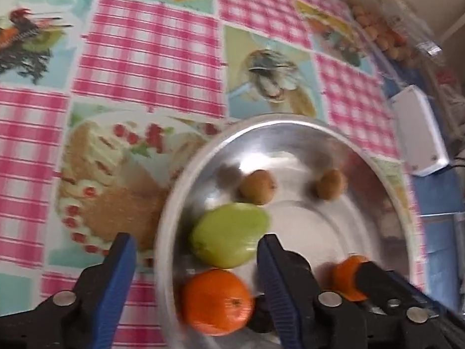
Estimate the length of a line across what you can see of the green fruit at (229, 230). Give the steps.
Actual span ≈ 4.3 cm
Edges: (211, 265), (245, 203)
Apparent span = √((245 - 211)² + (265 - 203)²) = 71 px
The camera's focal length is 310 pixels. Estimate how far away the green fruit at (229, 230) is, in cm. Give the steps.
Depth = focal length × actual span / apparent span = 310 × 4.3 / 71 = 18.8 cm
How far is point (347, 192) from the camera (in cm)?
25.5
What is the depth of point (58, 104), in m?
0.20
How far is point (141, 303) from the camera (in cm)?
17.1
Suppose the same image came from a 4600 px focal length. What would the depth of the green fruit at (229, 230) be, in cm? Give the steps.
Depth = focal length × actual span / apparent span = 4600 × 4.3 / 71 = 278.6 cm
